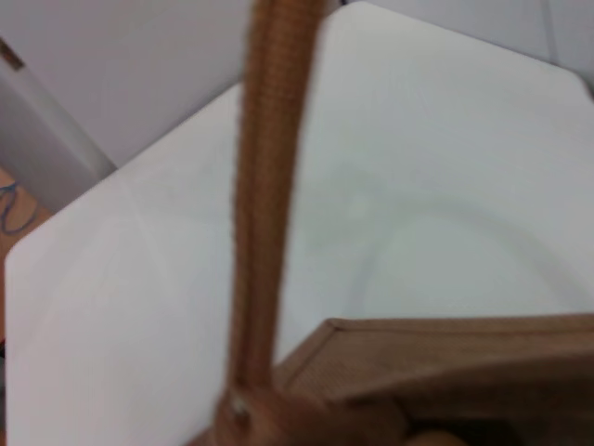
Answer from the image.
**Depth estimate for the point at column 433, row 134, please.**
The depth at the point at column 433, row 134 is 51.2 cm.

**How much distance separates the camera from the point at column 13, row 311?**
Along the camera's viewing axis, the point at column 13, row 311 is 63.8 cm out.

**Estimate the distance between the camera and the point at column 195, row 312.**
In this image, the depth of the point at column 195, row 312 is roughly 49.6 cm.

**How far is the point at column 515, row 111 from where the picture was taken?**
The camera sees the point at column 515, row 111 at a depth of 48.3 cm.

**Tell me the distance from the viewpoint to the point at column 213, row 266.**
From the lens, the point at column 213, row 266 is about 53.0 cm away.

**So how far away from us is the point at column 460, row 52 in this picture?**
The camera's distance to the point at column 460, row 52 comes out to 58.0 cm.

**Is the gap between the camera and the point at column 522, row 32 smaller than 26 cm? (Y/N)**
N

